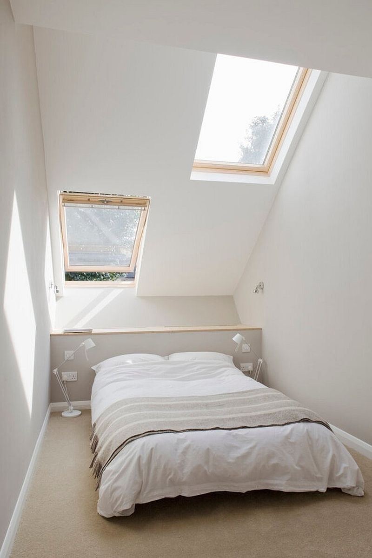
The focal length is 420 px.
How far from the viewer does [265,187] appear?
3971 millimetres

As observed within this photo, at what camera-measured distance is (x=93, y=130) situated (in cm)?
324

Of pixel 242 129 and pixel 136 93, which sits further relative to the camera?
pixel 242 129

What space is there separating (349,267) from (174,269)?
2104 mm

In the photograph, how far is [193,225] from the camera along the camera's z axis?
4.21 meters

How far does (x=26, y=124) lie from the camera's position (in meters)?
2.42

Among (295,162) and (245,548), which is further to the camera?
(295,162)

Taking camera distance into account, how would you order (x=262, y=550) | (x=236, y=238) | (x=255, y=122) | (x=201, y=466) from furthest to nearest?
(x=236, y=238) → (x=255, y=122) → (x=201, y=466) → (x=262, y=550)

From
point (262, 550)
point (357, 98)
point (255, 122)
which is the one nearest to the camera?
point (262, 550)

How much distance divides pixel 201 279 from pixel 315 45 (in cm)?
302

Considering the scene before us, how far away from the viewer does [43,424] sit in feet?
10.5

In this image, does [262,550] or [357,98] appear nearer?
[262,550]

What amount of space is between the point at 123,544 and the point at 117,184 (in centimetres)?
278

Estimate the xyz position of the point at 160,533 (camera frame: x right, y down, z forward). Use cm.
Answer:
(-12, 116, 194)

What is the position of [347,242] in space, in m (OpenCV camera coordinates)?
(1.12, -0.25, 2.94)

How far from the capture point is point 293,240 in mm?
3689

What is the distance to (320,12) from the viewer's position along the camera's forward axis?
179cm

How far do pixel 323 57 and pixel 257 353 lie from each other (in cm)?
292

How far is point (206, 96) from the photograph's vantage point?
3.11 m

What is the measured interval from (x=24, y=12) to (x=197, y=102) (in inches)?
59.7

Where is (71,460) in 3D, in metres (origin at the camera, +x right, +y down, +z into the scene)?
(-0.74, 1.18, 2.76)

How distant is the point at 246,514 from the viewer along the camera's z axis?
2.10 meters

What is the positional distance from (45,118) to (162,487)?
2.60 meters
